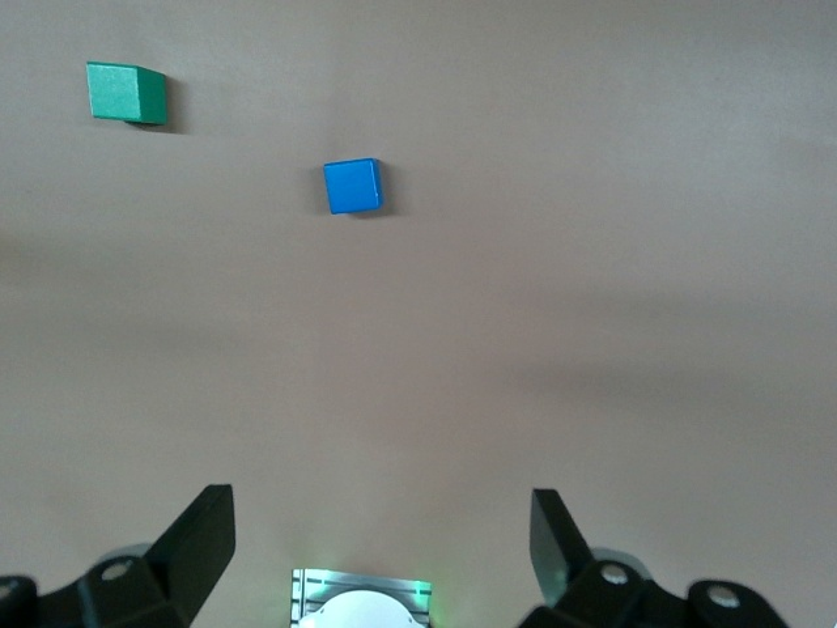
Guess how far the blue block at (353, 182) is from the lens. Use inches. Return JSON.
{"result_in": 19.8}
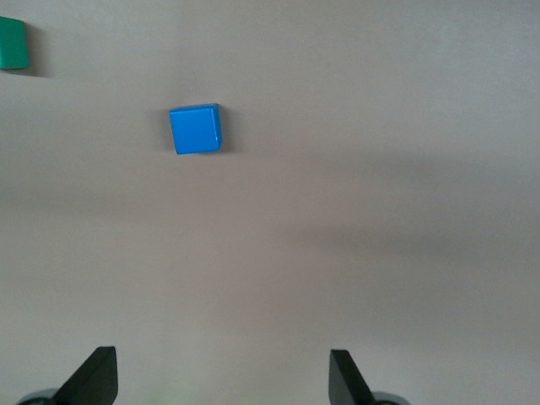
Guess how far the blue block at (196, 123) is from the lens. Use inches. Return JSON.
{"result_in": 15.9}
